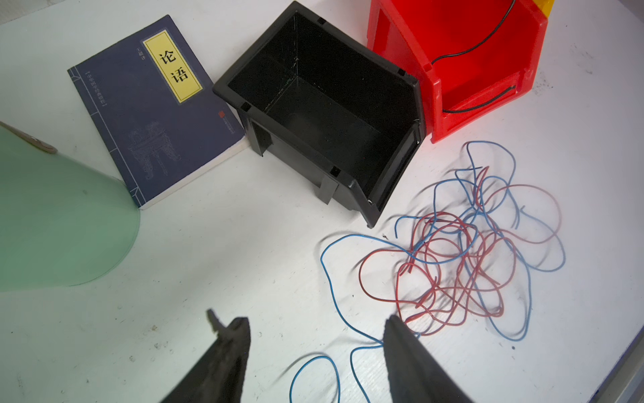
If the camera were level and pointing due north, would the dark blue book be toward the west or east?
west

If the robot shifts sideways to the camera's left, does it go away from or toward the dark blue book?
toward

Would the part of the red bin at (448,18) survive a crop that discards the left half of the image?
yes

